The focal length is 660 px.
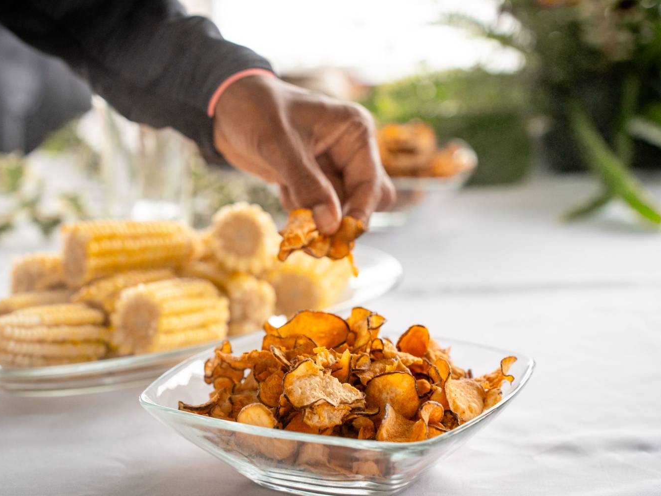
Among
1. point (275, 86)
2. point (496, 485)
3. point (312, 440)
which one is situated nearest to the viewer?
point (312, 440)

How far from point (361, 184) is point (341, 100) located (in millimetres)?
98

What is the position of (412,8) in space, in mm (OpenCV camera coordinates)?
(390, -1135, 3153)

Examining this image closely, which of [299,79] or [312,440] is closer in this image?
[312,440]

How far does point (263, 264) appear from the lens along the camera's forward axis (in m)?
0.78

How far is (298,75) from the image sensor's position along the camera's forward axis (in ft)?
6.98

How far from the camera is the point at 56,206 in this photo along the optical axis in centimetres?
142

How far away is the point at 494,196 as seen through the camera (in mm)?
1732

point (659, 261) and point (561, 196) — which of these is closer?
point (659, 261)

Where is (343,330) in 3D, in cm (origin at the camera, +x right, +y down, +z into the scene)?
(1, 7, 54)

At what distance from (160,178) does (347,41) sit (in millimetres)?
2776

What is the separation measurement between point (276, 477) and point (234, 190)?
0.98 m

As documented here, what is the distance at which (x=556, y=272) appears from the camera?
1086 mm

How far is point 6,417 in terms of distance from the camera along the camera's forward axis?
608 mm

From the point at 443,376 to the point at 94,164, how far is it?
1435 millimetres

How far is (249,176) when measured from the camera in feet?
5.27

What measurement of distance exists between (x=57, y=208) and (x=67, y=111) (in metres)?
1.36

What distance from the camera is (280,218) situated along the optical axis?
1.40m

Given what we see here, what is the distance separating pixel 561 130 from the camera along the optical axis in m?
1.90

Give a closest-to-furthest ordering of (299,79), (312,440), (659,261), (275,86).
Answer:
(312,440), (275,86), (659,261), (299,79)

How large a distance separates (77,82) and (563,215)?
2.03m

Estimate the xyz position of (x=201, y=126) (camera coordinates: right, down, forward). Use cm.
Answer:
(-16, -15, 81)

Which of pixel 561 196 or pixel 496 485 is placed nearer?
pixel 496 485
